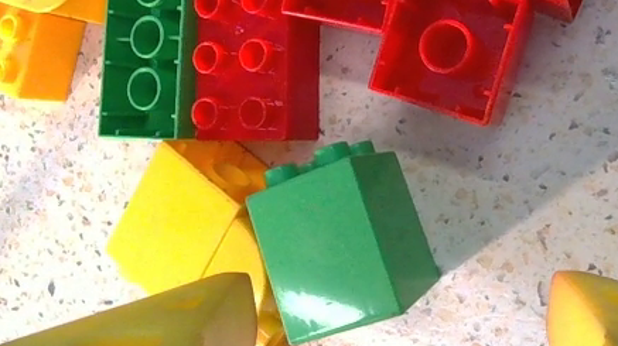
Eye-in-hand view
How far from the camera would you say the red bricks at column 447, row 41 is?
1. 13.6 cm 2. 9.7 cm 3. 6.9 cm
Answer: 1
Width across the green brick at column 341, row 240, please.
1. 2.0 cm 2. 4.2 cm
Answer: 2
Quick one: depth of the yellow neighbour at column 178, row 211?
1. 14.8 cm 2. 32.1 cm
Answer: 1
